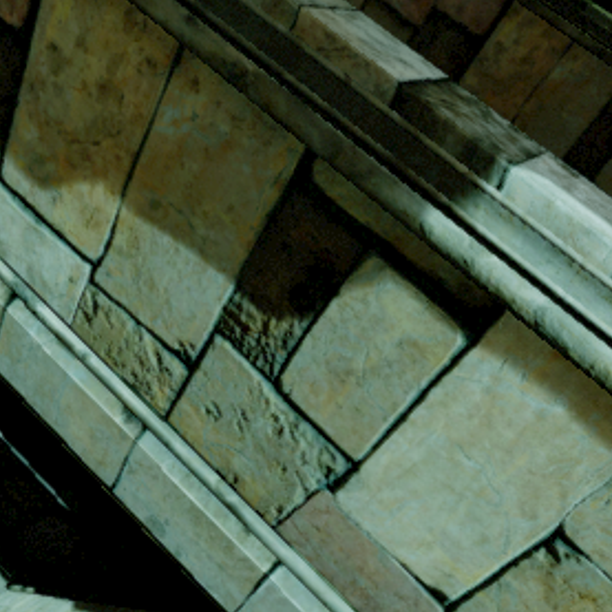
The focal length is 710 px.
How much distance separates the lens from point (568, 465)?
7.65 feet

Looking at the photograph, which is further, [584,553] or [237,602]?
[237,602]

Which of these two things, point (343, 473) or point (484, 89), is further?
point (484, 89)

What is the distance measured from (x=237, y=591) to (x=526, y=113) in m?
6.15

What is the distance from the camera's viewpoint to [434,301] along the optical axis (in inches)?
95.3

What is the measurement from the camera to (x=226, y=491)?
3003 millimetres

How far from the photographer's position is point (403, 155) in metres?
2.43

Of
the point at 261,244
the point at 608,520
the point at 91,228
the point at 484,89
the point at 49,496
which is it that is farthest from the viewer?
the point at 484,89

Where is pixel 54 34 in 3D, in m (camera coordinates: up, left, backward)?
(1.05, 1.01, -2.90)

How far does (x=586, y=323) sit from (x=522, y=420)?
352 mm

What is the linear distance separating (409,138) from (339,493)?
1.30 meters

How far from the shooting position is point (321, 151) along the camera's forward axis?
239 centimetres

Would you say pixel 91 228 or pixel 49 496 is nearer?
pixel 91 228

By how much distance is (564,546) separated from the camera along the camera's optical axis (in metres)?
2.40

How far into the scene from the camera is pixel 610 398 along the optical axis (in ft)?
7.32

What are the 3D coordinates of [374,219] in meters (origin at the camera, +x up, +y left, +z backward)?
(0.26, -0.20, -2.45)

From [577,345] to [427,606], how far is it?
1200mm

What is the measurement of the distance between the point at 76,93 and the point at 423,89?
1.35 meters

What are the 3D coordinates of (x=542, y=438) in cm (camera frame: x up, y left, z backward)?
(-43, -73, -235)

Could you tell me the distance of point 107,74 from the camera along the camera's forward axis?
283 cm

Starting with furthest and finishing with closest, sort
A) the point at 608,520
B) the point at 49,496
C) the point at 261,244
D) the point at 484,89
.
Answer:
the point at 484,89
the point at 49,496
the point at 261,244
the point at 608,520

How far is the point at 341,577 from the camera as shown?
9.43 feet

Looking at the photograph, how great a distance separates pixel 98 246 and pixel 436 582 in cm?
196
